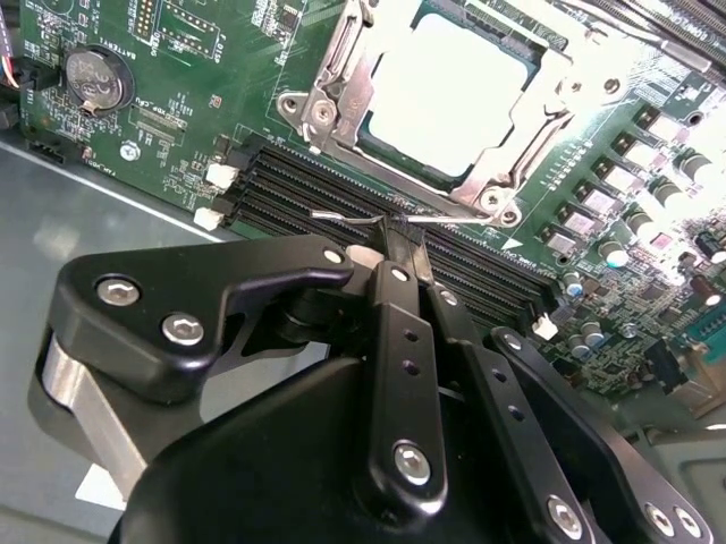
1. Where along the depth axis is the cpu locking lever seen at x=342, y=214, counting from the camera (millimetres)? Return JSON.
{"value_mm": 183}
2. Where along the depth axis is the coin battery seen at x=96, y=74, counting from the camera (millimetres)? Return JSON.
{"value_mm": 157}
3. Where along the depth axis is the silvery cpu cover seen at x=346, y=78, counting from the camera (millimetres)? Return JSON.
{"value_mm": 149}
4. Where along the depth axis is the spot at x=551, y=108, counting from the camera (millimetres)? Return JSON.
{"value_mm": 151}
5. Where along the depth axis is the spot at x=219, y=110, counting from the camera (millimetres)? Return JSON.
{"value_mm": 166}
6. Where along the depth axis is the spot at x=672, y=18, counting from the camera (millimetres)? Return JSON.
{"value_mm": 133}
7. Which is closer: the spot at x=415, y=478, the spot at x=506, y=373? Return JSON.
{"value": "spot at x=415, y=478"}
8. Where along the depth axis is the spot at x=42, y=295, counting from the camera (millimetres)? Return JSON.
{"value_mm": 140}
